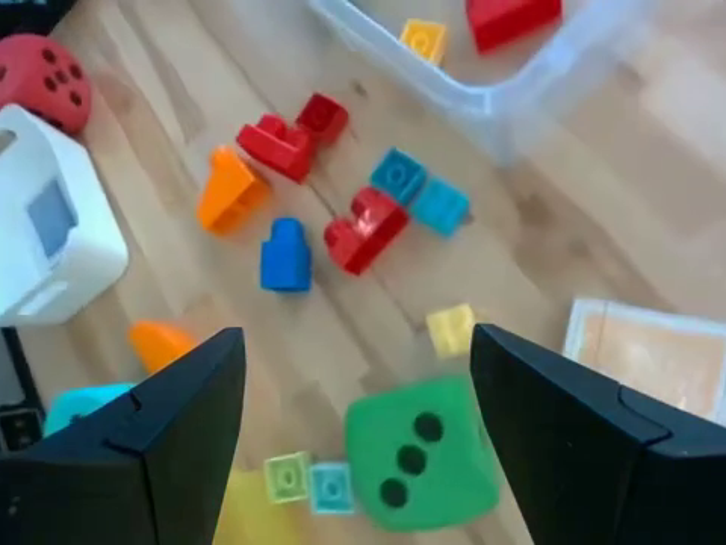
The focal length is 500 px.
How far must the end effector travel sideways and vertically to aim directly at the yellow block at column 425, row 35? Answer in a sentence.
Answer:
The lateral and vertical move bringing the gripper in line with the yellow block at column 425, row 35 is 7.1 cm right and 9.3 cm up.
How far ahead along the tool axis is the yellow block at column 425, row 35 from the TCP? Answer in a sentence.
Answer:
Depth-wise, along the approach, the yellow block at column 425, row 35 lies in front of the fingers by 33.1 cm.
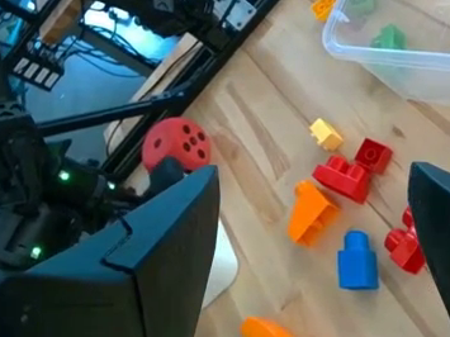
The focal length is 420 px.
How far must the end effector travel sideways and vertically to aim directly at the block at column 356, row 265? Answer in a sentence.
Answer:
The lateral and vertical move bringing the gripper in line with the block at column 356, row 265 is 6.6 cm right and 23.9 cm down.
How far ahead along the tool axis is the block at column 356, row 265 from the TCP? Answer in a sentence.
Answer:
Depth-wise, along the approach, the block at column 356, row 265 lies in front of the fingers by 25.2 cm.
